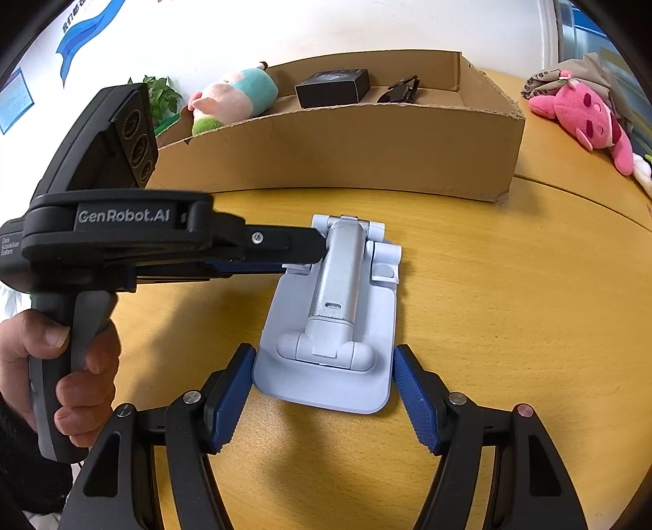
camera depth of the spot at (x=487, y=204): 16.2 cm.
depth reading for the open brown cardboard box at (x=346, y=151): 16.2 cm.
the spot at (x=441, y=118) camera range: 11.3 cm.
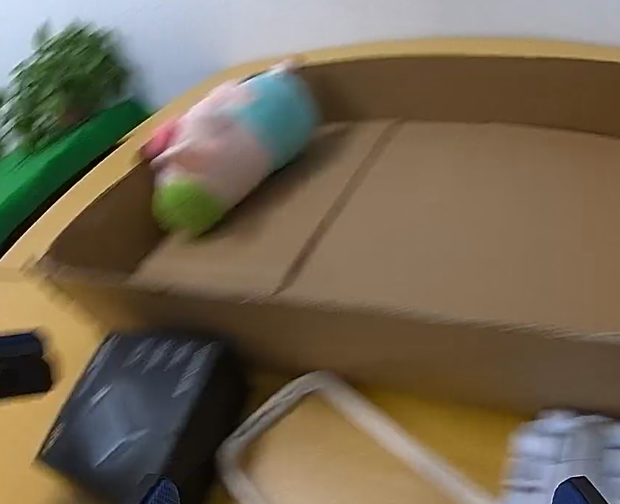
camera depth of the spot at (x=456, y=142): 41.2 cm.
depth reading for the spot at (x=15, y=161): 133.8 cm.
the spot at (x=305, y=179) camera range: 42.1 cm.
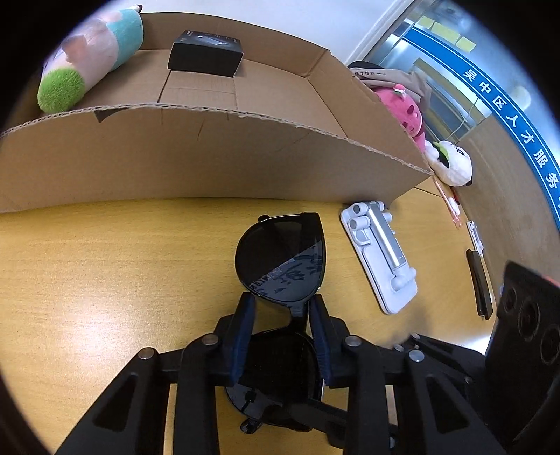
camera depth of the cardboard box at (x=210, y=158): 9.9 cm.
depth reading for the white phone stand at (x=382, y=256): 18.0 cm.
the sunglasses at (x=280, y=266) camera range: 11.8 cm.
